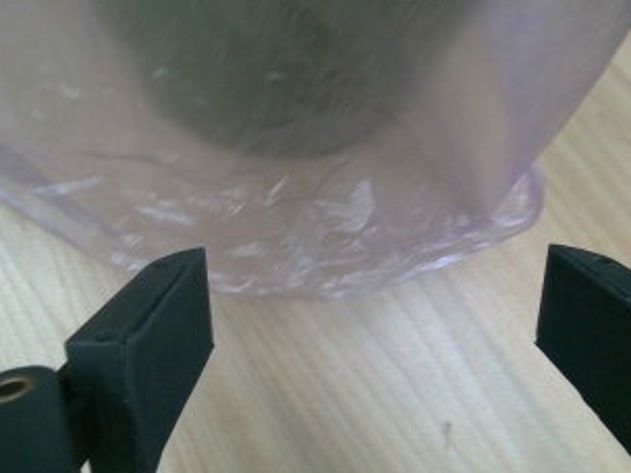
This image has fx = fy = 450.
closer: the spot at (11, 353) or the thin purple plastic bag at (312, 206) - The spot at (11, 353).
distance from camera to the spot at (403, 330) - 19.0 cm.
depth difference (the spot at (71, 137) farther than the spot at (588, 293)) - 11.7 cm.
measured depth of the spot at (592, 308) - 7.8 cm.
